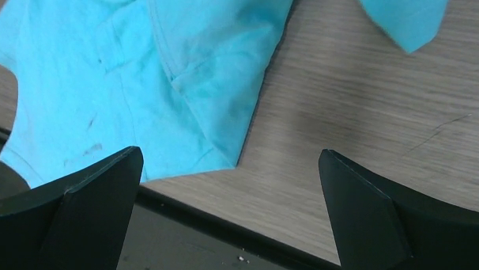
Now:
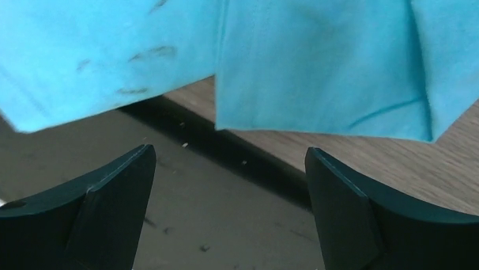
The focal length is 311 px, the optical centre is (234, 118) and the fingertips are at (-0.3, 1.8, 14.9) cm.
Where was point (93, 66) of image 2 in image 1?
[69, 162]
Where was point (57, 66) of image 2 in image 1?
[55, 166]
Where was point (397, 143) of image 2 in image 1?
[221, 173]
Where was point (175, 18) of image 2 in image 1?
[97, 129]
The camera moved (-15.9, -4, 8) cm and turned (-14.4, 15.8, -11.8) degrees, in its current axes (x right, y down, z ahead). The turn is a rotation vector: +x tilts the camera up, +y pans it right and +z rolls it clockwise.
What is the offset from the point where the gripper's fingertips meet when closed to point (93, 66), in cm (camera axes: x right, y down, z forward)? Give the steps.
In image 1: (69, 162)
Lens distortion: small
Corrected for the turn = (69, 162) rotated by (14.4, -15.8, 11.8) degrees = (-65, 31)
Disparity in x = -65 - 93 = -158 px
Pixels from centre = -65 - 234 = -299 px
Depth = (focal length · move right - pixels from centre · move ahead) / disparity = (311 · (-15.9) - (-299) · 8) / (-158) = (-4944.9 - (-2392)) / (-158) = -2552.9 / (-158) = 16.2 cm
Right of the camera = (x - centre x) · depth / focal length = (93 - 234) · 16.2 / 311 = -7.3 cm
Down from the camera = (y - centre y) · depth / focal length = (66 - 118) · 16.2 / 311 = -2.7 cm
From the fingertips = (right, down, depth) - fingertips = (-7.3, -2.7, 16.2) - (-0.3, 1.8, 14.9) = (-7.0, -4.5, 1.3) cm
Between the fingers? no
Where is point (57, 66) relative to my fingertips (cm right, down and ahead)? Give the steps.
In image 1: (55, 166)
Lens distortion: small
Corrected for the turn = (55, 166) rotated by (14.4, -15.8, 11.8) degrees = (-86, 32)
Disparity in x = -86 - 57 = -143 px
Pixels from centre = -86 - 234 = -320 px
Depth = (focal length · move right - pixels from centre · move ahead) / disparity = (311 · (-15.9) - (-320) · 8) / (-143) = (-4944.9 - (-2560)) / (-143) = -2384.9 / (-143) = 16.7 cm
Right of the camera ≈ -9.7 cm
Down from the camera ≈ -2.8 cm
From the fingertips = (right, down, depth) - fingertips = (-9.7, -2.8, 16.7) - (-0.3, 1.8, 14.9) = (-9.4, -4.6, 1.8) cm
Between the fingers? no
